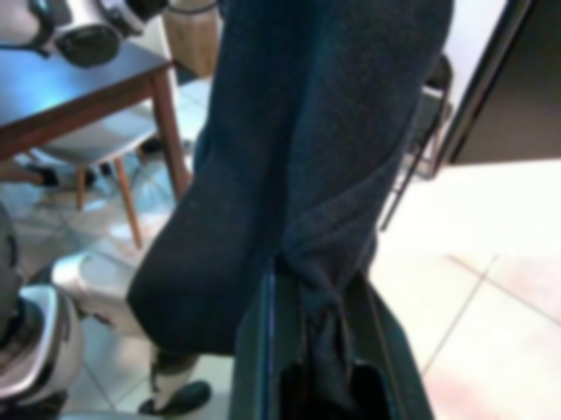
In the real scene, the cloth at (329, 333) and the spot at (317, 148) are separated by 3.7cm, point to point.
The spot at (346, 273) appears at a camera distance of 7.4cm.
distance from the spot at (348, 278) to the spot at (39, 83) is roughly 81.5cm
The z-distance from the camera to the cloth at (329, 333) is 6.7cm.
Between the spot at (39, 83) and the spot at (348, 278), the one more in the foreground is the spot at (348, 278).
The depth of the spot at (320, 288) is 7.1cm.
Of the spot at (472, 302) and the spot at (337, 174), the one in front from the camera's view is the spot at (337, 174).
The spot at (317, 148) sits 7.3cm from the camera.
